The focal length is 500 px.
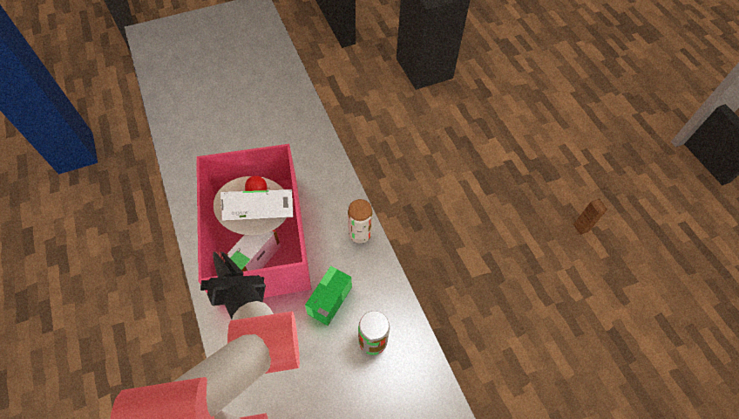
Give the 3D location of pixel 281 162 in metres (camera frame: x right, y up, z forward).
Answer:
(-0.263, 0.138, 1.470)

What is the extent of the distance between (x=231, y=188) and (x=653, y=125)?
217.9 centimetres

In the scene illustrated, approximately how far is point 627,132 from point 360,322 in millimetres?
1968

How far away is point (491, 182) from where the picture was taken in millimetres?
2322

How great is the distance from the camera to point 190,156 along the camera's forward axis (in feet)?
5.227

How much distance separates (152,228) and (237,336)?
1.631m

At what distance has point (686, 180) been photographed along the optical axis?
2347mm

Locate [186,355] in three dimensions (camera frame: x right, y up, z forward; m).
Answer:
(-0.702, -0.558, 1.894)

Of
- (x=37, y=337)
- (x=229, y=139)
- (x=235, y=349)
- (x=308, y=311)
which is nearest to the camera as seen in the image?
(x=235, y=349)

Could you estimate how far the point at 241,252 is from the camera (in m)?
1.312

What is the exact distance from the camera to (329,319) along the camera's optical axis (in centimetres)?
130.2

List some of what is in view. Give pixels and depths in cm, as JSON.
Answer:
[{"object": "box", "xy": [256, 204], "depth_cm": 127.0}, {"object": "jar", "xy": [360, 221], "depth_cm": 133.5}]

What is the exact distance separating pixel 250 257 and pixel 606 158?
186.8 cm

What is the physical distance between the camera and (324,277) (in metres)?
1.307

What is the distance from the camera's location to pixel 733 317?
2.006 meters

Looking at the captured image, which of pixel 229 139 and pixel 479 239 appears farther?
pixel 479 239

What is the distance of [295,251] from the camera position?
1424 millimetres

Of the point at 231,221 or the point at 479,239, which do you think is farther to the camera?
the point at 479,239
